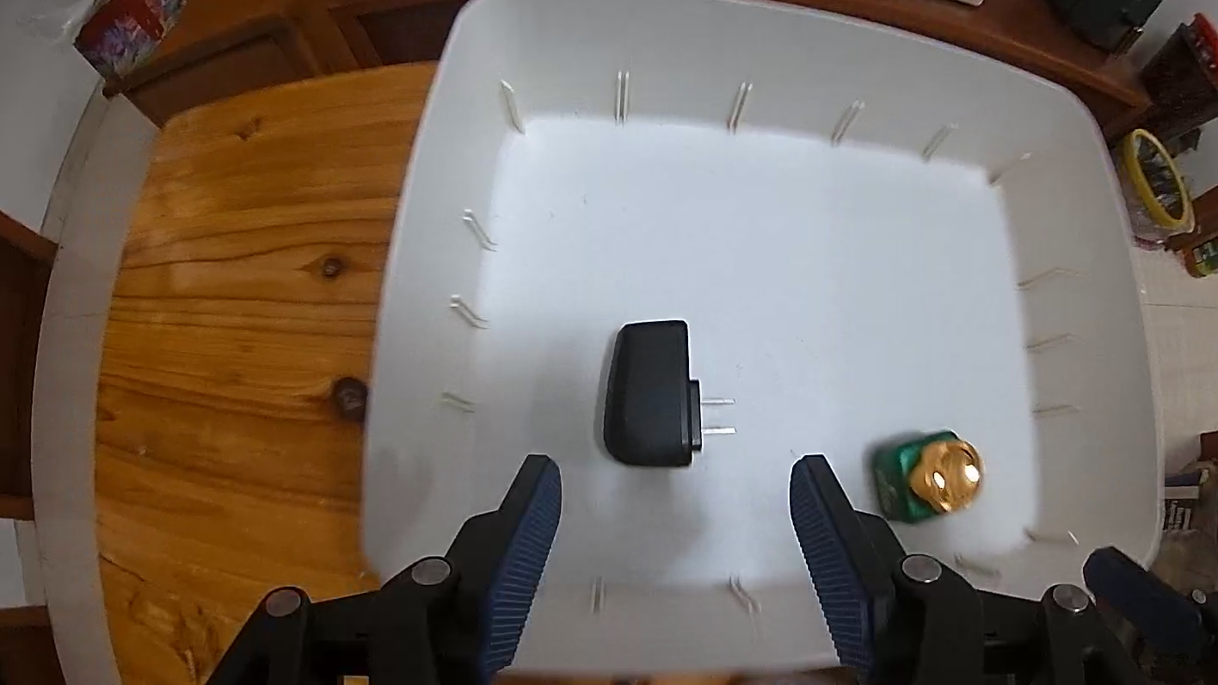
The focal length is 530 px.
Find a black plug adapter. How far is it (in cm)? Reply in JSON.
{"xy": [650, 392], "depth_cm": 20.1}
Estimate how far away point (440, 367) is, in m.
0.180
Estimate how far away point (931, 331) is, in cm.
24.5
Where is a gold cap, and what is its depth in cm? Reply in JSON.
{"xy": [930, 476], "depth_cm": 18.6}
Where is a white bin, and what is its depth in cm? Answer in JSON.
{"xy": [1091, 238], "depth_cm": 20.3}
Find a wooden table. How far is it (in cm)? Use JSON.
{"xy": [222, 324], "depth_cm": 20.8}
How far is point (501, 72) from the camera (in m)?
0.207
